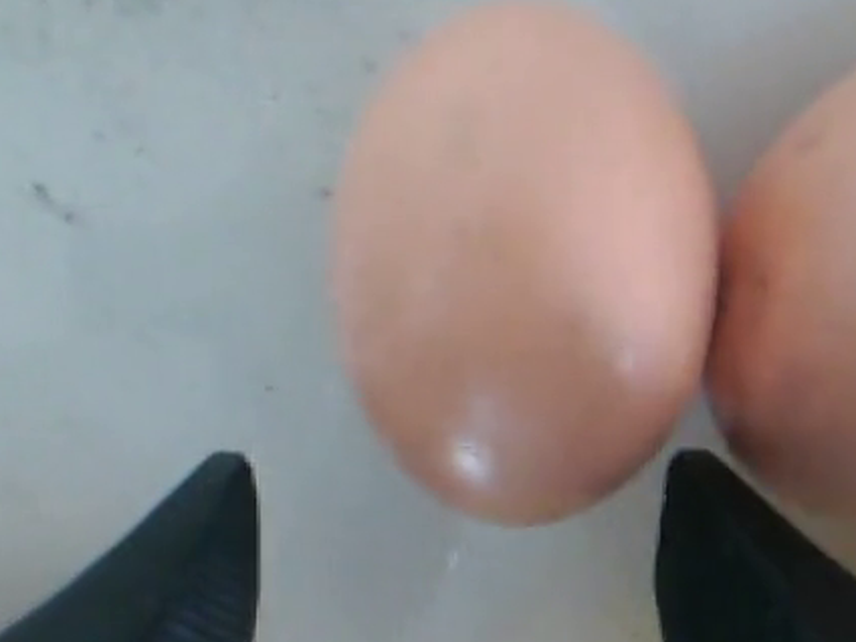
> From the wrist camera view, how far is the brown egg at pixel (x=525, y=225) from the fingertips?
4.4 centimeters
